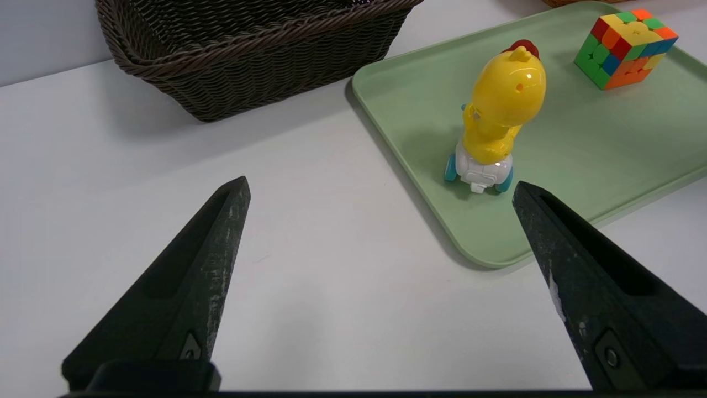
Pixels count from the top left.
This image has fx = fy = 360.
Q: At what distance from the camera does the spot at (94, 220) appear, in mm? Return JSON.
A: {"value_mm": 317}
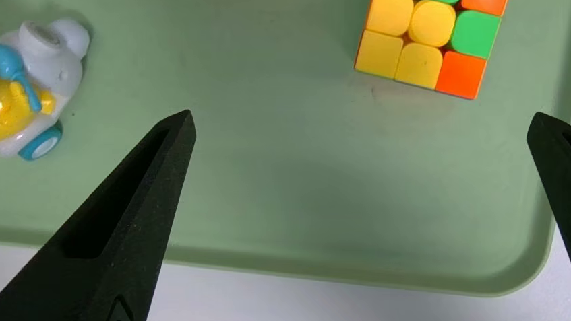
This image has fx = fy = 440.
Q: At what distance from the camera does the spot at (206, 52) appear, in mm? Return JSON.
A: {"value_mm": 255}
